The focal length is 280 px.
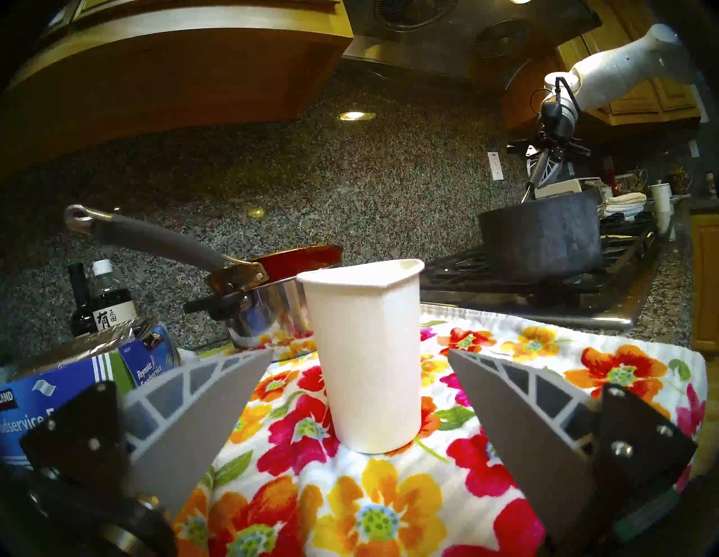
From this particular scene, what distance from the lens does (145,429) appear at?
6.1 centimetres

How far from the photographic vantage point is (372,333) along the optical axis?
13.4cm

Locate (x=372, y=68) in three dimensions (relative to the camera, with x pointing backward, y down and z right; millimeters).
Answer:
(-698, -591, 39)

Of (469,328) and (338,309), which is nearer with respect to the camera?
(338,309)

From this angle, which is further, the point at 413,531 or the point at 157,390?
the point at 413,531

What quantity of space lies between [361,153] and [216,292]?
551 mm

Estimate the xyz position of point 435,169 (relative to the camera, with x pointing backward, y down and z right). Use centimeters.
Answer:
(-84.7, -35.0, 24.4)

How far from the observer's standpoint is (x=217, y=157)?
0.545 m

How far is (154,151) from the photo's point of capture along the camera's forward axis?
0.483m

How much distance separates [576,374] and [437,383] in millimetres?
102

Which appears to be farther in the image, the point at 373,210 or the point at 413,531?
the point at 373,210

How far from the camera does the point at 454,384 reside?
8.15 inches

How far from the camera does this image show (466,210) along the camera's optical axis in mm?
918

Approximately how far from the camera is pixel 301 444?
17.2cm

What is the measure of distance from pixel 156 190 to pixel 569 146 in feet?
2.545

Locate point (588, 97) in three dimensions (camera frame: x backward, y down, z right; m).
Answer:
(-0.442, -0.373, 0.471)

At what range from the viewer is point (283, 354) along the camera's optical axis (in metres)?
0.345

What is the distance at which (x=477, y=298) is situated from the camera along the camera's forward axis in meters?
0.382

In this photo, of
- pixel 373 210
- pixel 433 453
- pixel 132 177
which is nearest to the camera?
pixel 433 453

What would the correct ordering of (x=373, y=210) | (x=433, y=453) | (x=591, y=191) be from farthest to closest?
1. (x=373, y=210)
2. (x=591, y=191)
3. (x=433, y=453)

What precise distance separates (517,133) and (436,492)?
4.561ft

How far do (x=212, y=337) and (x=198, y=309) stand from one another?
0.290 m

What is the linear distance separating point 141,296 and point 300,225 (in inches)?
14.14
